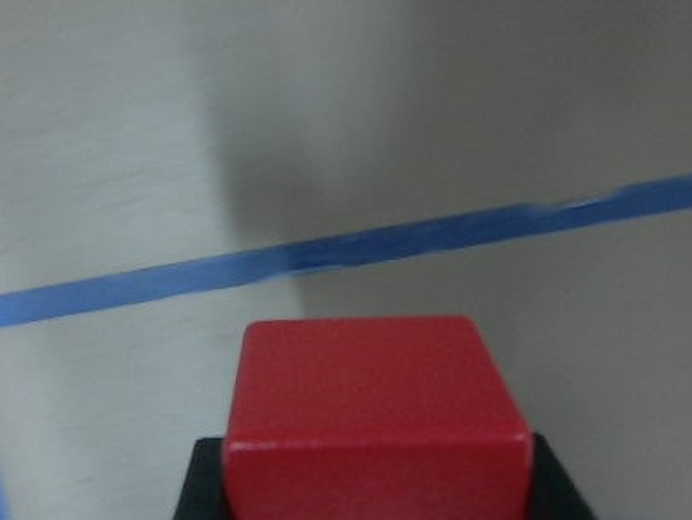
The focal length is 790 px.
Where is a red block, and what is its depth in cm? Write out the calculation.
Location: (378, 443)
Edge pixels: (224, 459), (530, 459)
Size in the image = 530 - 224 = 306 px
Real size ≈ 5.2 cm
Distance from the camera = focal length * real size / size in the image = 790 * 5.2 / 306 = 13.4 cm
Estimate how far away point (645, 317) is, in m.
0.258
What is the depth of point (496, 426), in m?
0.136
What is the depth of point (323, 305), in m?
0.259
